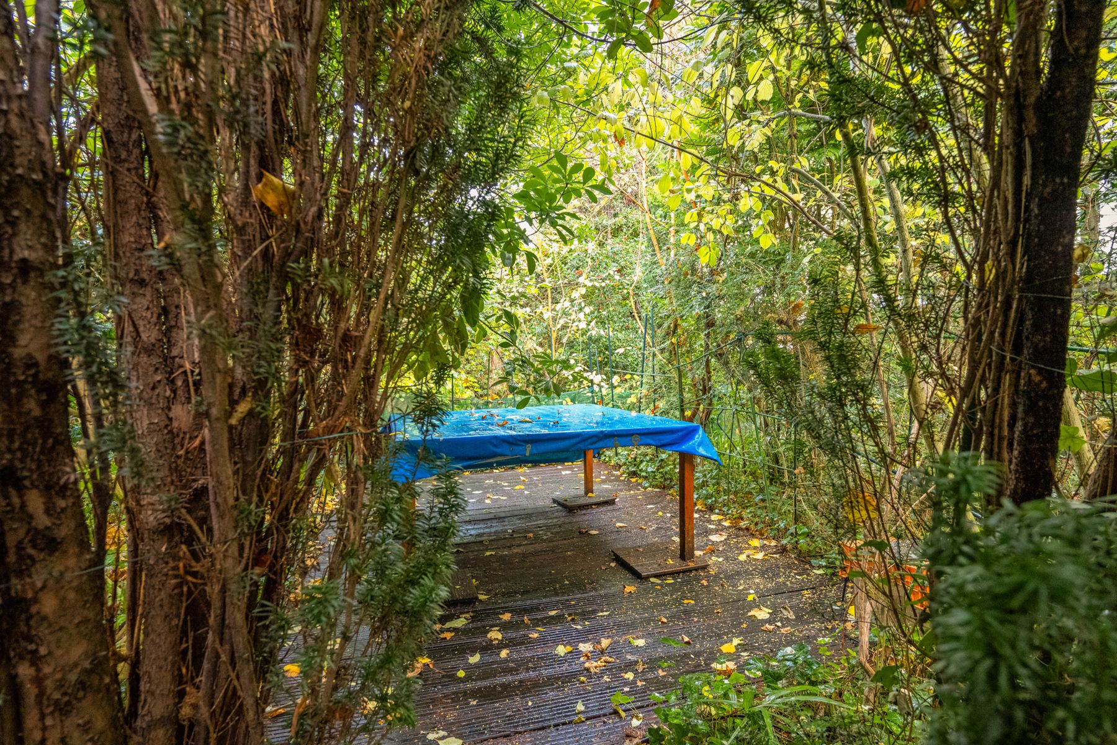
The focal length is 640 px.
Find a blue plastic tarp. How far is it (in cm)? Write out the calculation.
Location: (540, 436)
Edge pixels: (399, 442), (700, 429)
Apparent size = √((700 − 399)² + (442 − 429)²) = 301 px
Physical size ≈ 176.1 cm
Depth = focal length × physical size / apparent size = 640 × 176.1 / 301 = 374.4 cm
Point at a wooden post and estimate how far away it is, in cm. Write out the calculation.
Location: (686, 506)
Edge pixels: (686, 452), (687, 561)
Apparent size = √((687 − 686)² + (561 − 452)²) = 109 px
Physical size ≈ 64.2 cm
Depth = focal length × physical size / apparent size = 640 × 64.2 / 109 = 377.0 cm
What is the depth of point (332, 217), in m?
1.481
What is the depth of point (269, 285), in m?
1.420
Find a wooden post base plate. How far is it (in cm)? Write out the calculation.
Location: (657, 560)
Edge pixels: (614, 555), (708, 563)
Apparent size = √((708 − 614)² + (563 − 555)²) = 94 px
Physical size ≈ 56.3 cm
Depth = focal length × physical size / apparent size = 640 × 56.3 / 94 = 383.3 cm
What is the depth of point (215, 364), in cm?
127.7
